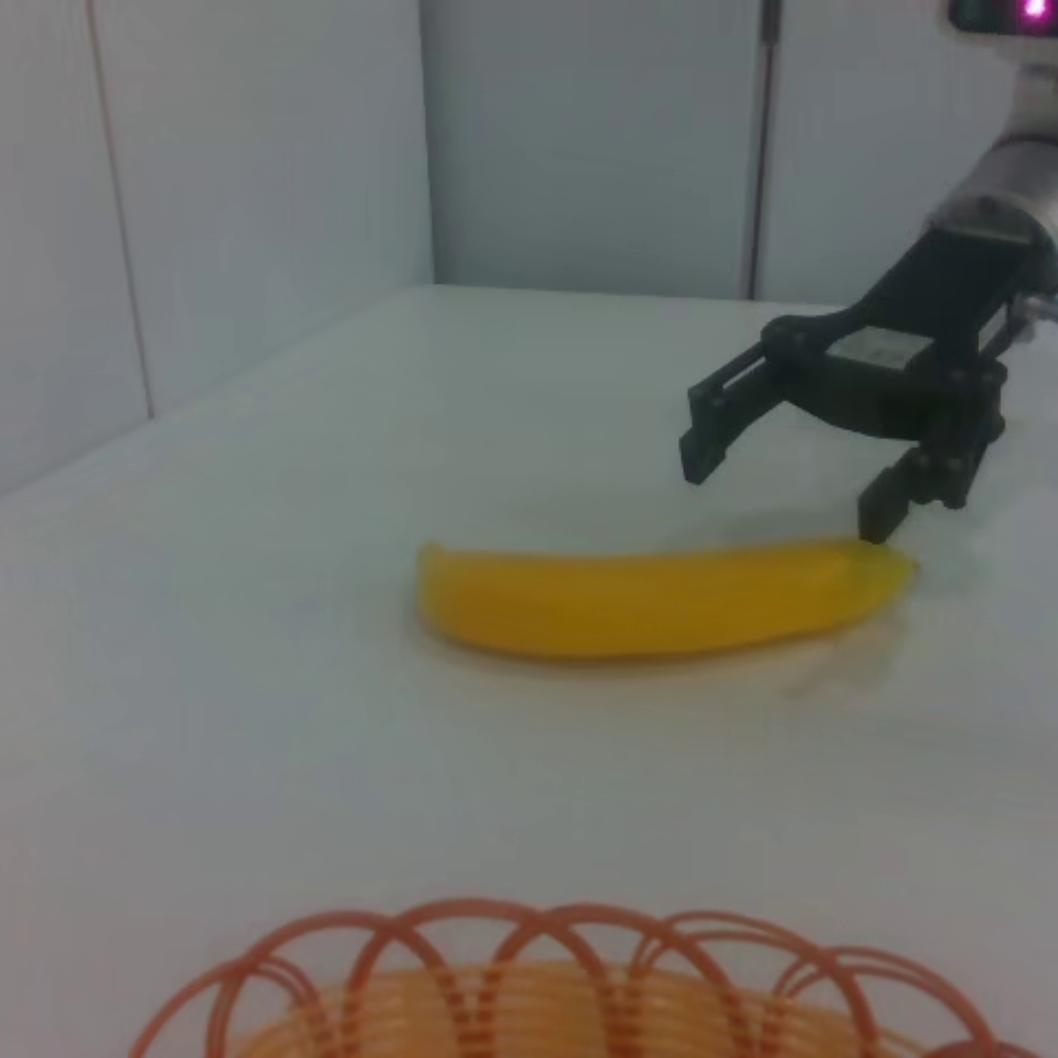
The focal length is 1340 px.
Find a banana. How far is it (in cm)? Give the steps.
Position in the image: (710, 600)
Endpoints: (419, 602), (893, 597)
Size in pixels = √((893 − 419)² + (602 − 597)²) = 474 px
Actual size ≈ 17.3 cm
Depth = focal length × actual size ÷ size in pixels = 1340 × 17.3 ÷ 474 = 48.9 cm
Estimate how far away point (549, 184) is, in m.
0.993
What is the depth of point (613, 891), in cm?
36.9
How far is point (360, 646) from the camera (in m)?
0.504
